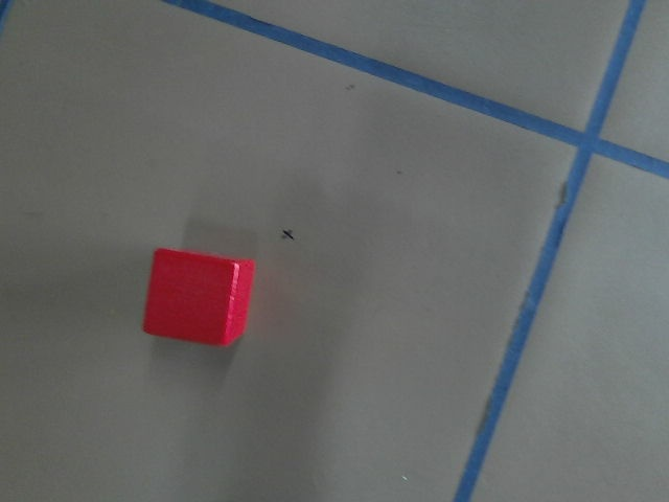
What's the z-distance of the red block located at (197, 296) from the camera?
A. 15.9 centimeters
B. 27.4 centimeters
C. 47.2 centimeters
D. 9.2 centimeters
B.
So how far away from us is the surface at (112, 344) in this picture?
A. 16.4 centimeters
B. 32.7 centimeters
B.
How far is the surface at (113, 368) located from the red block located at (197, 296)?
A. 10.5 centimeters
B. 38.9 centimeters
C. 20.2 centimeters
D. 75.1 centimeters
A.
Check whether the distance from the camera to the surface at (310, 352) is below 20 centimeters.
A. Yes
B. No
B.
what is distance of the surface at (345, 111) to the camera
A. 63.3 centimeters
B. 124.0 centimeters
C. 32.3 centimeters
C.
How far back from the lens is the surface at (365, 301)?
A. 32.3 centimeters
B. 15.3 centimeters
C. 7.3 centimeters
A.
